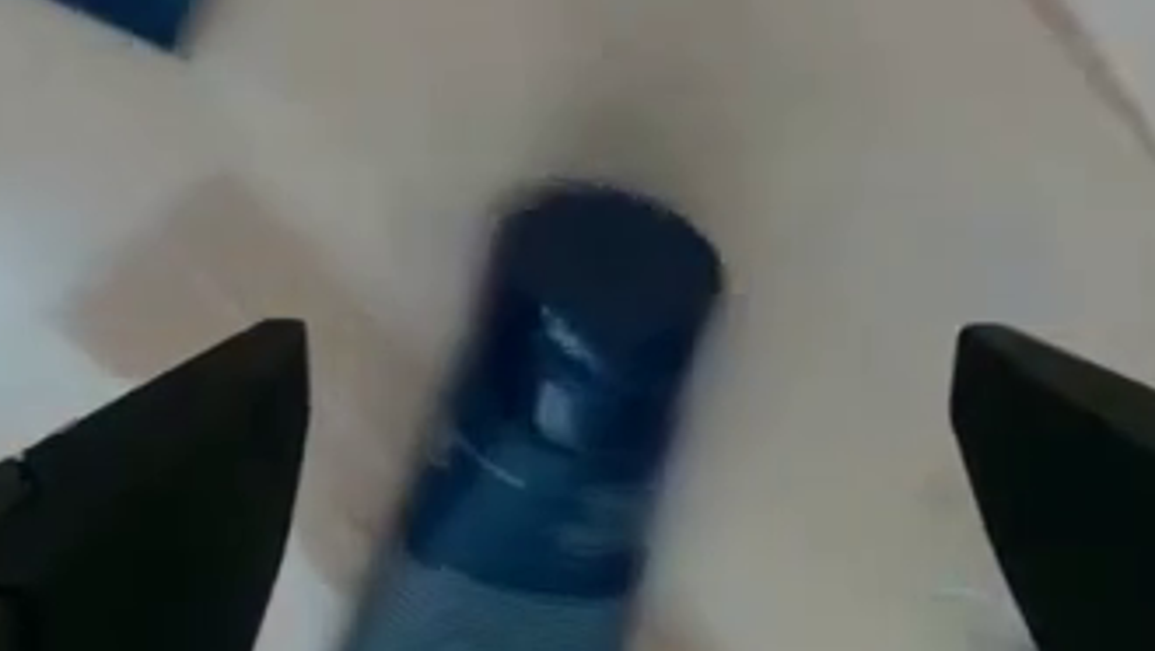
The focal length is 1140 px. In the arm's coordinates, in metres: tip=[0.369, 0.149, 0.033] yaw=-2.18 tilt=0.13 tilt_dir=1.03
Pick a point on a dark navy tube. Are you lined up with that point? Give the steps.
Dark navy tube: at (544, 456)
Going straight down, the gripper lands at: (643, 255)
Gap right in the picture ≈ -0.011 m
Gap up in the picture ≈ -0.023 m
Picture right, in the arm's axes = (cos(yaw), sin(yaw)) = (cos(-2.18), sin(-2.18)) = (-0.572, -0.820)
Picture up, in the arm's axes = (-sin(yaw), cos(yaw)) = (0.820, -0.572)
Move = gap right × picture right + gap up × picture up = -0.011 × (-0.572, -0.820) + (-0.023) × (0.820, -0.572) = (-0.013, 0.022) m
New position = tip + move = (0.369, 0.149) + (-0.013, 0.022) = (0.356, 0.171) m
Distance to move = √((-0.013)² + 0.022²) = 0.026 m
Lined up (within 0.02 m)? 0.026 ≥ 0.02, so no
